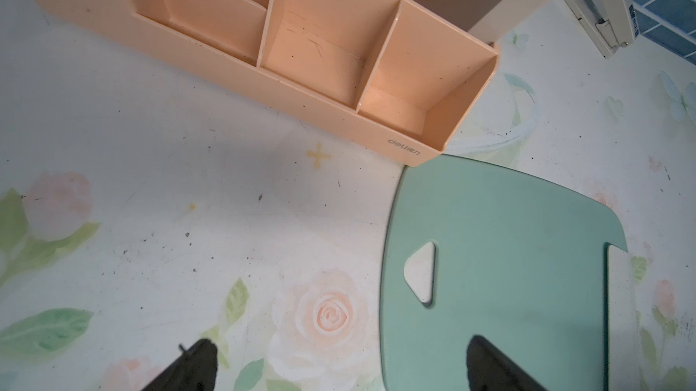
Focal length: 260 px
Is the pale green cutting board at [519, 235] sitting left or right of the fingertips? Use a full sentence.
To grasp the pale green cutting board, the jaws have to slide right.
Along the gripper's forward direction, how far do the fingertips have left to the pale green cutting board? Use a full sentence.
Depth-wise, along the approach, the pale green cutting board lies in front of the fingers by 18.0 centimetres.
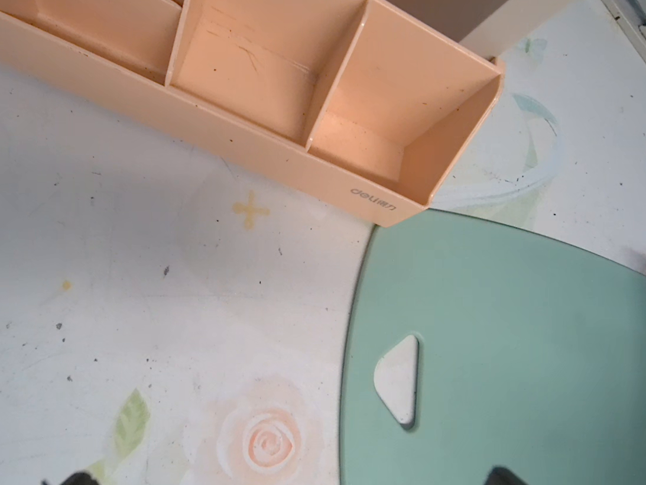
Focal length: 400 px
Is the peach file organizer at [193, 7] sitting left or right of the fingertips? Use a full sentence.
To grasp the peach file organizer, the jaws have to slide left.
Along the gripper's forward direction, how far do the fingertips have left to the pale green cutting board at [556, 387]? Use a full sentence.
Depth-wise, along the approach, the pale green cutting board lies in front of the fingers by 16.8 centimetres.
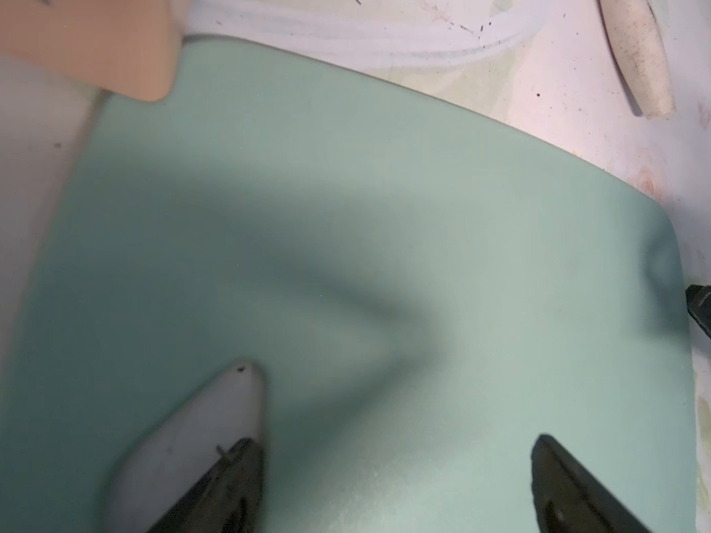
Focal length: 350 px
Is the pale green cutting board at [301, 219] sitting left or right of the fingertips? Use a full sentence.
To grasp the pale green cutting board, the jaws have to slide left.
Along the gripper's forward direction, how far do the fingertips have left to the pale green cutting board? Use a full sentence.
Depth-wise, along the approach, the pale green cutting board lies in front of the fingers by 3.6 centimetres.
